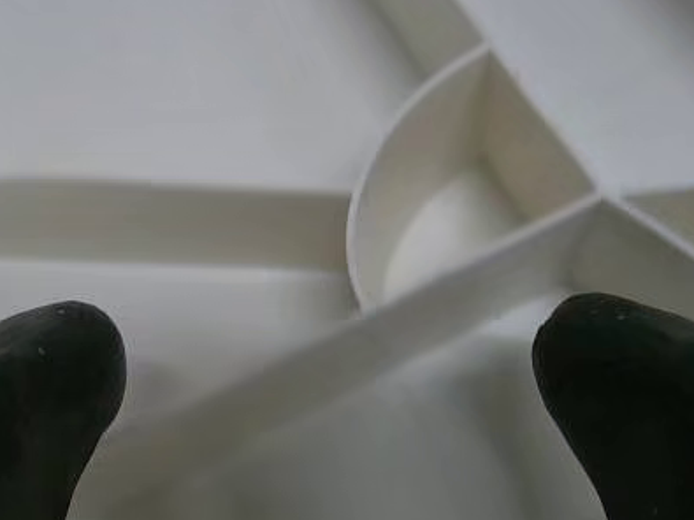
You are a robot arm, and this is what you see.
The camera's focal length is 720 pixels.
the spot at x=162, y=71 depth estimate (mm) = 156
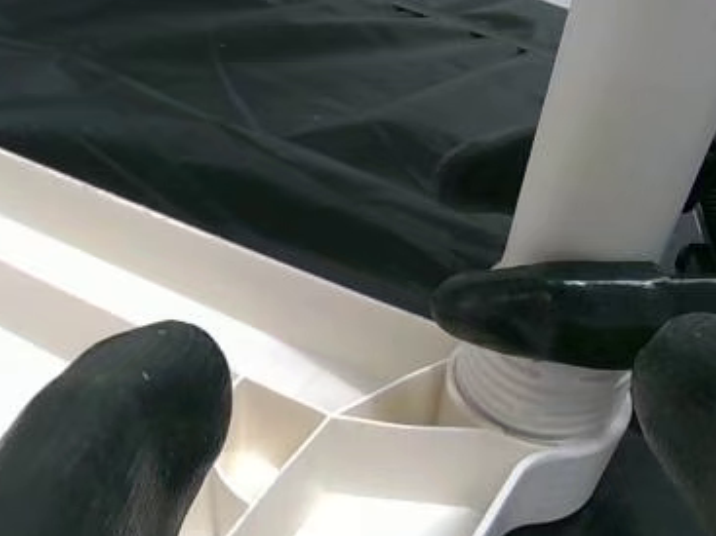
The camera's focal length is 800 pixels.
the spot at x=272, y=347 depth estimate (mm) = 282
